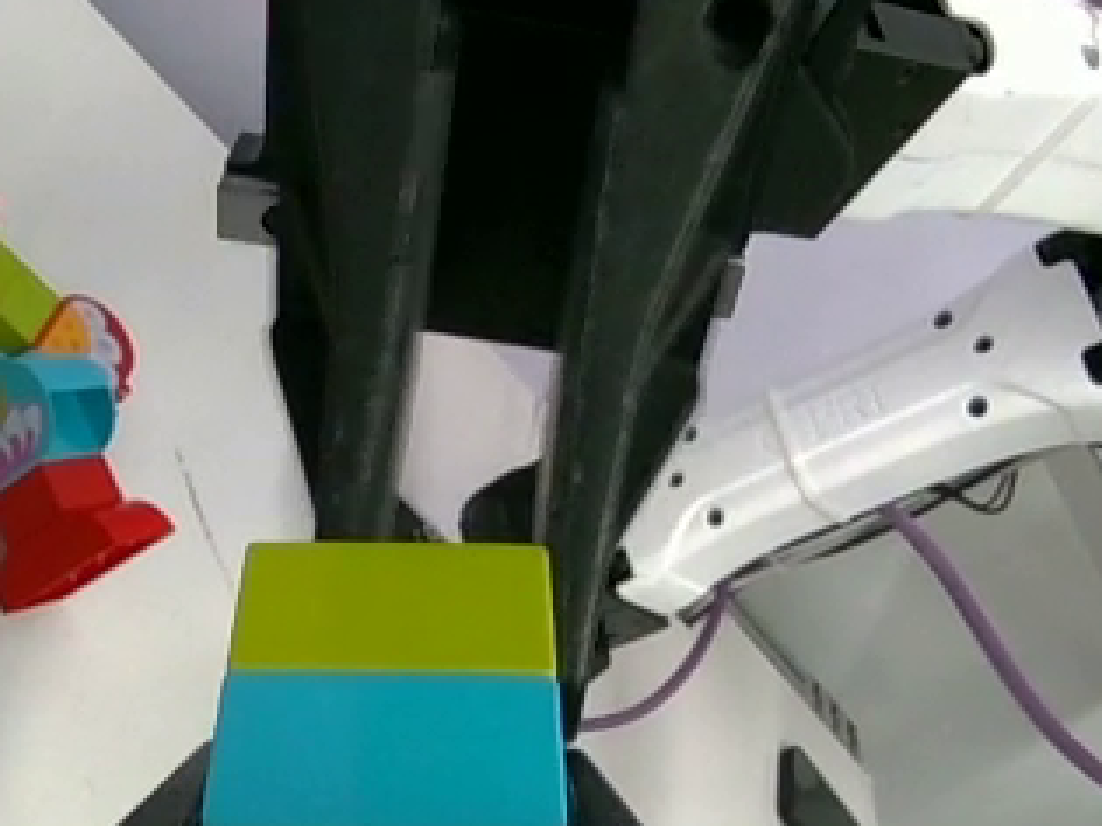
the yellow-green brick at <327, 607> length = 31 millimetres
